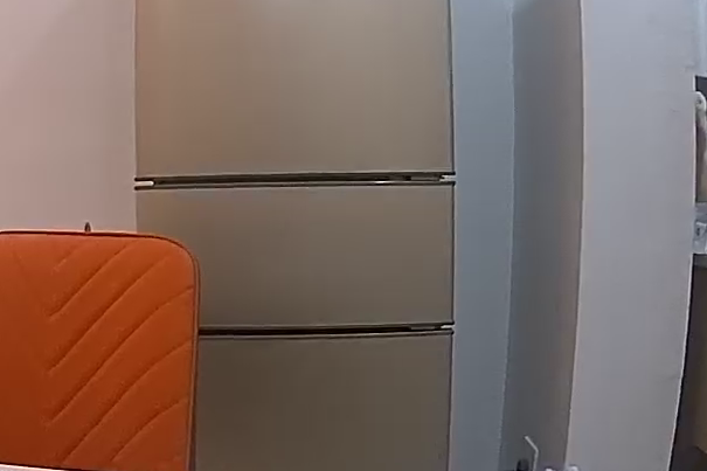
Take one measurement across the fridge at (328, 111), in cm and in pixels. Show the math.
Real size ≈ 51.3 cm
Opposite edges: (137, 111), (450, 111)
Size in the image = 450 - 137 = 313 px
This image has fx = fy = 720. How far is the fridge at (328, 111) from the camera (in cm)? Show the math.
Distance from the camera = focal length * real size / size in the image = 720 * 51.3 / 313 = 118.0 cm
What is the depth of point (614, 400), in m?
1.29
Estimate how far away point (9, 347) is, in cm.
77.0
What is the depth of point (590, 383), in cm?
128.3
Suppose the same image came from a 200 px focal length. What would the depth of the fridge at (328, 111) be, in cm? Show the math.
Distance from the camera = focal length * real size / size in the image = 200 * 51.3 / 313 = 32.8 cm
